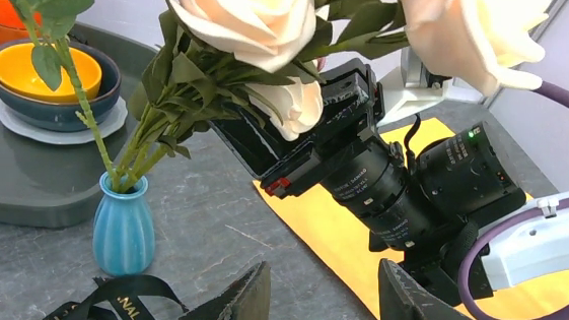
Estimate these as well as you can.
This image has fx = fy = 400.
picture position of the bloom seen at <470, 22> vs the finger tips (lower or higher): higher
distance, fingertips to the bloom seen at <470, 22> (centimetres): 12.7
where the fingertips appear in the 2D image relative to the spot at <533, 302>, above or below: above
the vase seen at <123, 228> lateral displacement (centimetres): left by 18.9
